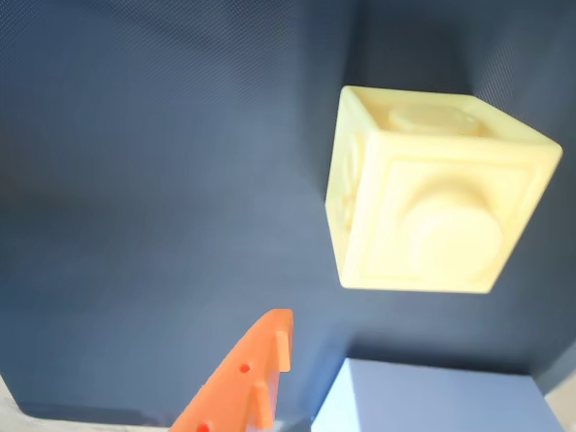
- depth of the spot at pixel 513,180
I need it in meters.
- 0.137 m.
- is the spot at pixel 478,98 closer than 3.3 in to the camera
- No.
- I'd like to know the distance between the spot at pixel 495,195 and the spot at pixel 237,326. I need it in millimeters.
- 220 mm.
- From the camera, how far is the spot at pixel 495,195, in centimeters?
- 14.0 cm.
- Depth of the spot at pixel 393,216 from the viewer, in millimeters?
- 140 mm.
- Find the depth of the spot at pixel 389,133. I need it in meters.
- 0.128 m.
